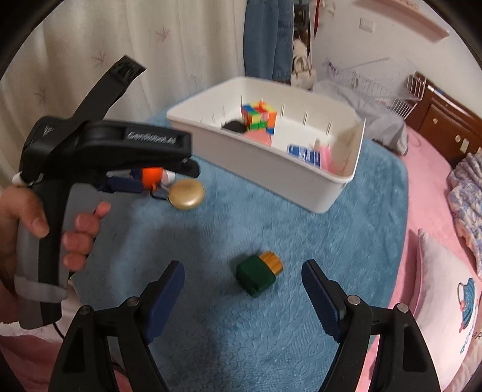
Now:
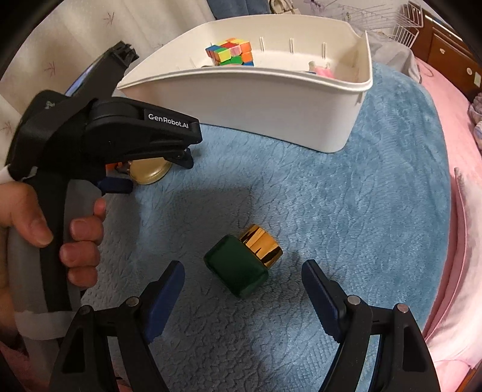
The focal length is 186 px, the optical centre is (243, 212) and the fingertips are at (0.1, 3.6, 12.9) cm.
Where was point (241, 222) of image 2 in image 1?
[255, 248]
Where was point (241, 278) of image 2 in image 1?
[260, 280]
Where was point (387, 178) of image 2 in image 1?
[353, 233]
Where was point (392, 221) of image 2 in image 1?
[352, 261]
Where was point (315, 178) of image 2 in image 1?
[305, 228]
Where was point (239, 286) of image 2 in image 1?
[258, 285]
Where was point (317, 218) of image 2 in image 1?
[304, 254]
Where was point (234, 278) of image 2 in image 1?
[253, 280]
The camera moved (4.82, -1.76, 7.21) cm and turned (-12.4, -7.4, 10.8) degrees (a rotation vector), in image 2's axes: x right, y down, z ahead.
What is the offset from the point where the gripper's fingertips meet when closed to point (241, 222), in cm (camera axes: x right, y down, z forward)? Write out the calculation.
Same point in image 1: (255, 248)
Lens distortion: small
Corrected for the turn = (255, 248) rotated by (12.4, 7.4, -10.8) degrees = (282, 203)
Parallax in x = 282 - 241 = 41 px
Pixels from centre = 282 - 243 = 39 px
Depth = (focal length * move right - pixels from centre * move ahead) / parallax = (186 * 4.82 - 39 * 7.21) / 41 = (896.52 - 281.19) / 41 = 615.33 / 41 = 15.0 cm
Right of the camera = (x - centre x) * depth / focal length = (241 - 243) * 15.0 / 186 = -0.2 cm
Down from the camera = (y - centre y) * depth / focal length = (222 - 212) * 15.0 / 186 = 0.8 cm
Offset = (right, down, depth) - fingertips = (-0.2, 0.8, 15.0) - (0.1, 3.6, 12.9) = (-0.3, -2.8, 2.1) cm
Would closing now pinch that exact spot? no
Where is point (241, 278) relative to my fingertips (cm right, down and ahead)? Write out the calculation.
Same point in image 1: (260, 280)
Lens distortion: small
Corrected for the turn = (260, 280) rotated by (12.4, 7.4, -10.8) degrees = (292, 232)
Parallax in x = 292 - 241 = 51 px
Pixels from centre = 292 - 243 = 49 px
Depth = (focal length * move right - pixels from centre * move ahead) / parallax = (186 * 4.82 - 49 * 7.21) / 51 = (896.52 - 353.29) / 51 = 543.23 / 51 = 10.7 cm
Right of the camera = (x - centre x) * depth / focal length = (241 - 243) * 10.7 / 186 = -0.1 cm
Down from the camera = (y - centre y) * depth / focal length = (278 - 212) * 10.7 / 186 = 3.8 cm
Offset = (right, down, depth) - fingertips = (-0.1, 3.8, 10.7) - (0.1, 3.6, 12.9) = (-0.2, 0.2, -2.2) cm
Would closing now pinch that exact spot? yes
